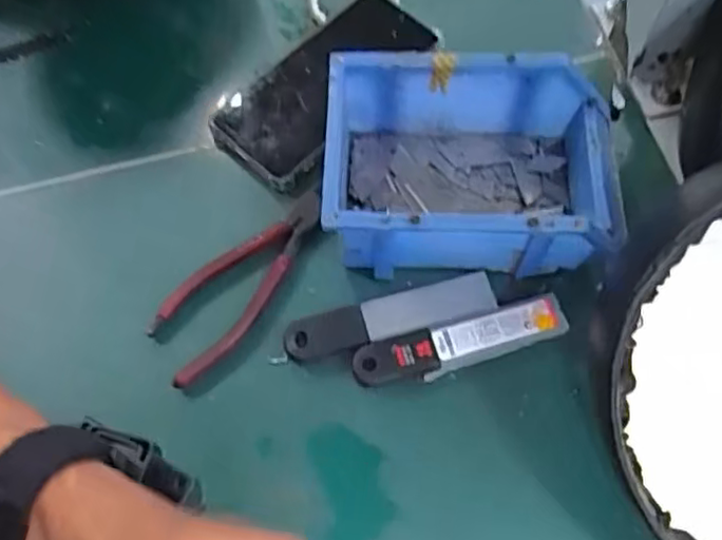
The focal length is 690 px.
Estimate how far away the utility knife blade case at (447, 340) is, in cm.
40.5
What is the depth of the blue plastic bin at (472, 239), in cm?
41.7
